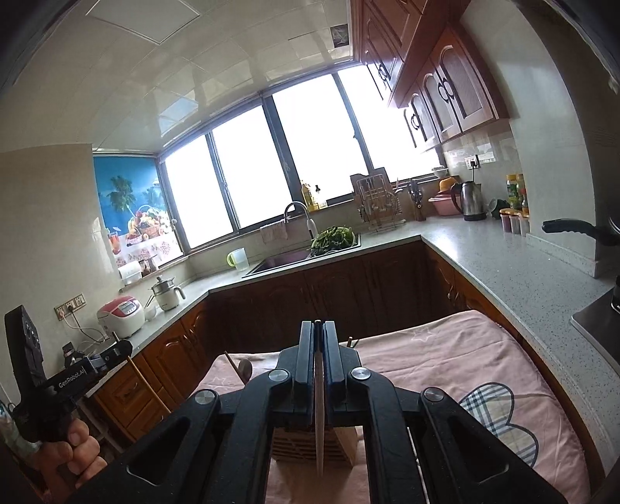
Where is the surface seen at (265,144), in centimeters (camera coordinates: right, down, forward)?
(-44.6, -109.6, 193.0)

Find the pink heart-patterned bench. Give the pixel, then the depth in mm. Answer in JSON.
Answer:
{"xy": [465, 357], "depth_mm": 397}

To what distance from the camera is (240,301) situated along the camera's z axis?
153.0 centimetres

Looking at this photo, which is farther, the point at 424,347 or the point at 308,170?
the point at 308,170

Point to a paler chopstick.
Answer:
[319,419]

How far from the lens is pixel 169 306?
133.8 cm

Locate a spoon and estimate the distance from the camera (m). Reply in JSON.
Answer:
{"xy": [243, 366], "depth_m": 0.340}

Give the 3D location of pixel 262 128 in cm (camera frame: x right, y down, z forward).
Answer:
(-47.9, -125.8, 188.2)

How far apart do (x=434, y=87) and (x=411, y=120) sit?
1.681 ft

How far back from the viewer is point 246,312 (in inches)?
61.06

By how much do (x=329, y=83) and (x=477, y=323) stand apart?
214.2 cm

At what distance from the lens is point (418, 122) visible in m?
1.240

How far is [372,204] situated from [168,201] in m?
2.079

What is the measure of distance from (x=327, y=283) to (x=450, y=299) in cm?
70.9

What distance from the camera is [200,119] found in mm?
1813

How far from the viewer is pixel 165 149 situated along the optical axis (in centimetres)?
200.4

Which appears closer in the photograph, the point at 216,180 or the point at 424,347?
the point at 424,347

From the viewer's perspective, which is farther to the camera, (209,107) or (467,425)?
(209,107)

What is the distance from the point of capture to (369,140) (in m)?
1.774

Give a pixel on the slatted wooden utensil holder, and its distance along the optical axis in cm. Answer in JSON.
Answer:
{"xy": [310, 442], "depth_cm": 26.1}

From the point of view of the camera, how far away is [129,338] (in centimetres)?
101.2
